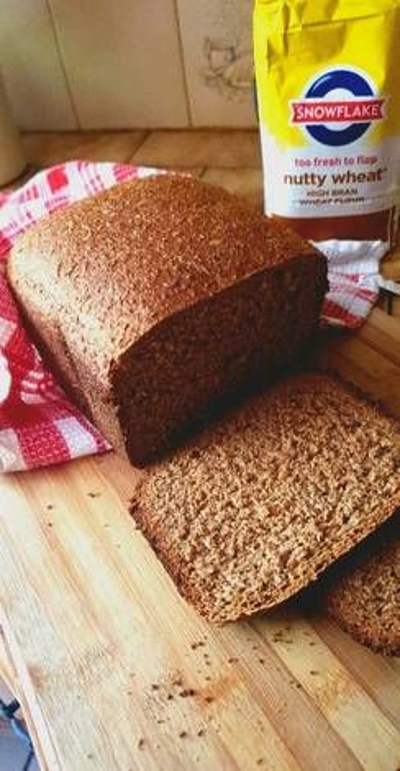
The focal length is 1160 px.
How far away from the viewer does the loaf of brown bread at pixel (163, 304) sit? 66.7 centimetres.
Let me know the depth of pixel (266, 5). 75.9 centimetres.
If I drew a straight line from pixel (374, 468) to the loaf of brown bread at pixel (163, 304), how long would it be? 15.4 centimetres.
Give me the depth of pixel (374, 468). 66.8 centimetres.
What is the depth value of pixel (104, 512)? 69.4 centimetres.
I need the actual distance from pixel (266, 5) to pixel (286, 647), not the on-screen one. 41.3 centimetres.
